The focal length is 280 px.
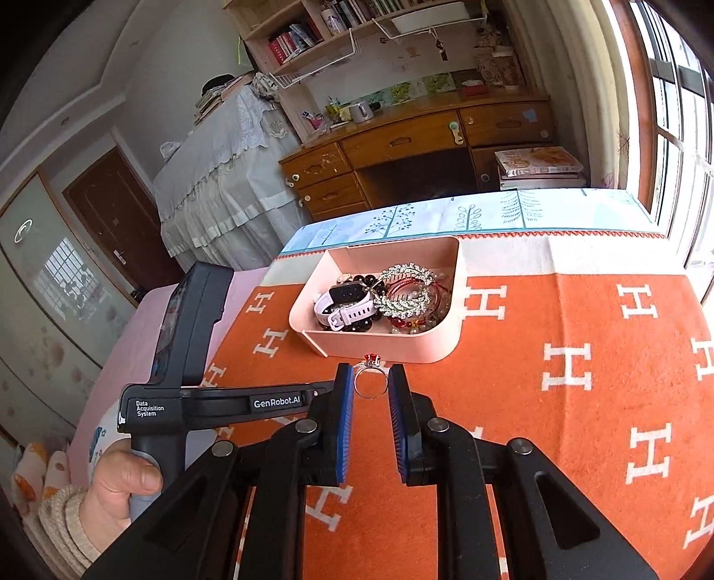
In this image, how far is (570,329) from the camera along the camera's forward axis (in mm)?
196

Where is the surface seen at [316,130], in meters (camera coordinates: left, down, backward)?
(0.292, -0.981, -1.268)

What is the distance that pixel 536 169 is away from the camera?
1.849ft

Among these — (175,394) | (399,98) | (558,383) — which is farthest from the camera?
(399,98)

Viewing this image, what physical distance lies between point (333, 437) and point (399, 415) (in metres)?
0.022

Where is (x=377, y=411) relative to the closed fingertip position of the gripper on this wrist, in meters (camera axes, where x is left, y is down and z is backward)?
(-0.006, 0.056, -0.101)

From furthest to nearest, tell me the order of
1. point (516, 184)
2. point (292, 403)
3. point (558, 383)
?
point (516, 184) → point (558, 383) → point (292, 403)

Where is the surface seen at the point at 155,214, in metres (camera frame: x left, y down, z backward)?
(2.552, -1.105, -2.386)

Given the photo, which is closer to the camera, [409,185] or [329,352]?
[329,352]

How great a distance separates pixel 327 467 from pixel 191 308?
0.397ft

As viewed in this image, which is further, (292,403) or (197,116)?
(197,116)

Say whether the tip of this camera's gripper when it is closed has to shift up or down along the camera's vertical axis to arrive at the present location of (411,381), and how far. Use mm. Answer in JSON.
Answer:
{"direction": "down", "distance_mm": 30}

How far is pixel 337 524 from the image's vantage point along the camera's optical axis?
0.170 meters

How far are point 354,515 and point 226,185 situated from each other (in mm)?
1532

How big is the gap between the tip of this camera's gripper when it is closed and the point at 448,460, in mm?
73

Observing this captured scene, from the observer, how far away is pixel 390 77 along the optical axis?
3.523ft

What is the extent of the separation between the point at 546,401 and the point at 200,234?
1.945 metres

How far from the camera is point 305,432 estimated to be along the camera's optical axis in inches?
2.88

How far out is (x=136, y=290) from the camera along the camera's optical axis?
214.5 cm

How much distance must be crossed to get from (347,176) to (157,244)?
2.740 meters

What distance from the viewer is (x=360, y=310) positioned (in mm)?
279

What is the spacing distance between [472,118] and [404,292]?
0.842 metres

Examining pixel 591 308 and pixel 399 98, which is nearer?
pixel 591 308

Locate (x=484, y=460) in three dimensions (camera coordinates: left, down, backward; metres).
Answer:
(-0.032, 0.042, -0.062)

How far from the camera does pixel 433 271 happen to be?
0.314 metres

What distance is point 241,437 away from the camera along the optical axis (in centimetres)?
26.6

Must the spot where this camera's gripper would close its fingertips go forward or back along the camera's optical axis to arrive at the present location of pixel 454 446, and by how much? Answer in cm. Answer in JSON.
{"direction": "back", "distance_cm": 6.7}
